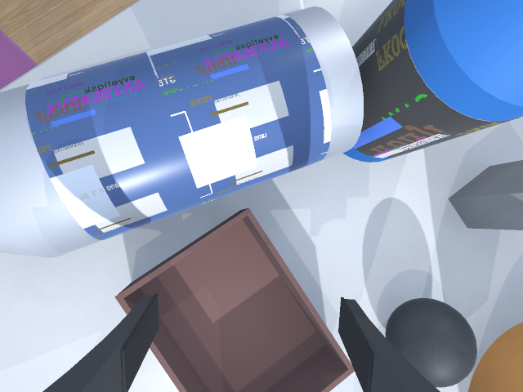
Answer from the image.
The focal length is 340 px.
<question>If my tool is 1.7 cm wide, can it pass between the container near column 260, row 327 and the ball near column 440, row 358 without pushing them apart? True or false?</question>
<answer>True.</answer>
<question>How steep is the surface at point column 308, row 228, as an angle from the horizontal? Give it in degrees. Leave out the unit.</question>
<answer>0</answer>
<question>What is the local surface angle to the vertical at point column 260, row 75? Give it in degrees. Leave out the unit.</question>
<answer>87</answer>
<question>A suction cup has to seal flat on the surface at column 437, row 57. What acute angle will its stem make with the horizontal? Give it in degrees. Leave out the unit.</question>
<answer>0</answer>
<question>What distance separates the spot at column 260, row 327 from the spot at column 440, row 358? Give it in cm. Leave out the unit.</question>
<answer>8.7</answer>
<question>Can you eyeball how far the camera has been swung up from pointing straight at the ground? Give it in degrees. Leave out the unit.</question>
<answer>10</answer>
